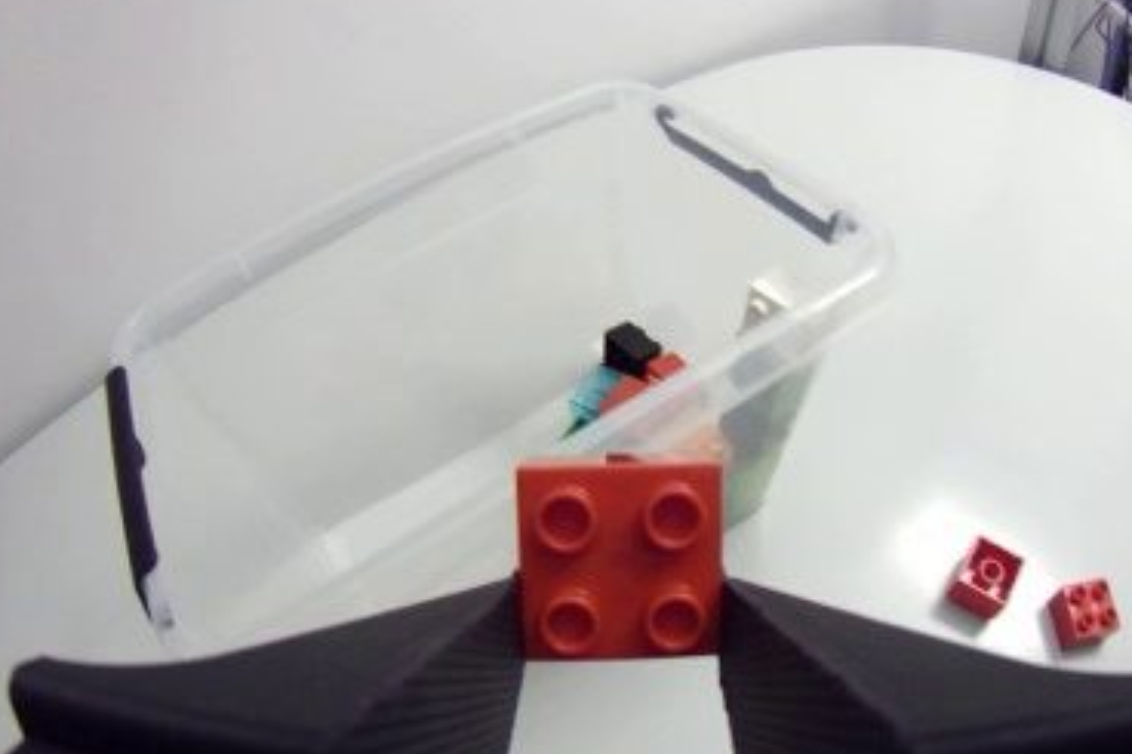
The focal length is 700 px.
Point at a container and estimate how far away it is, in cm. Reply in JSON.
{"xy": [435, 370], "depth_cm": 36.2}
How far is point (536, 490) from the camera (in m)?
0.104
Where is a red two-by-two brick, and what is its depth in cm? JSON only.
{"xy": [622, 558], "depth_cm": 10.4}
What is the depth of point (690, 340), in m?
0.387
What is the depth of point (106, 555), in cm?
37.9
